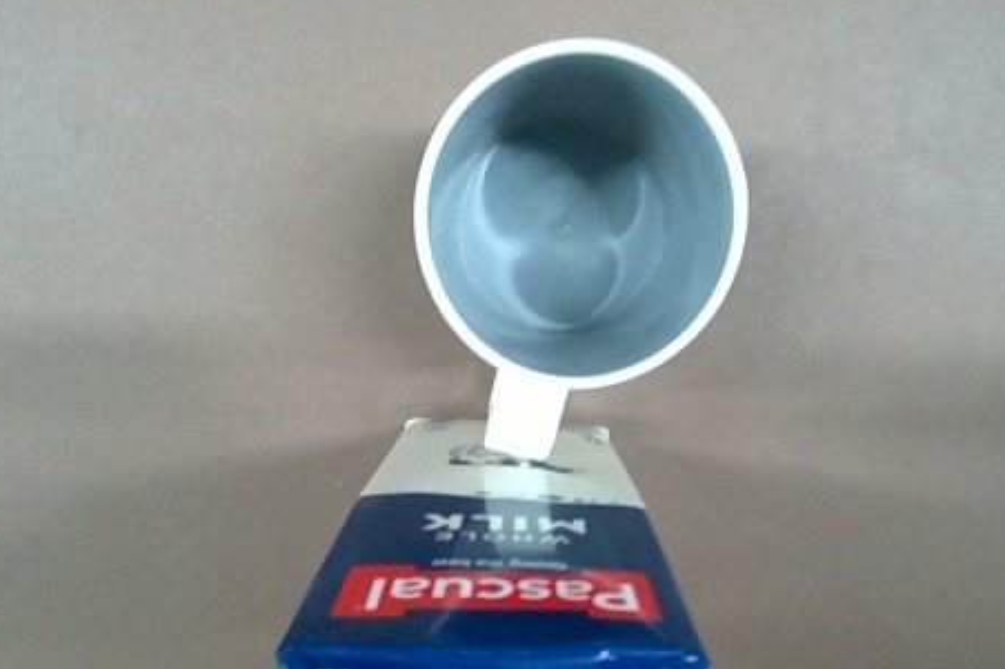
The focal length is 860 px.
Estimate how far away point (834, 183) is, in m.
0.298
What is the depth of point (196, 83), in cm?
28.7
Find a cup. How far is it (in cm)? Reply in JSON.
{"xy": [579, 192], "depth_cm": 29.0}
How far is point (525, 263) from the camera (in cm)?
29.6
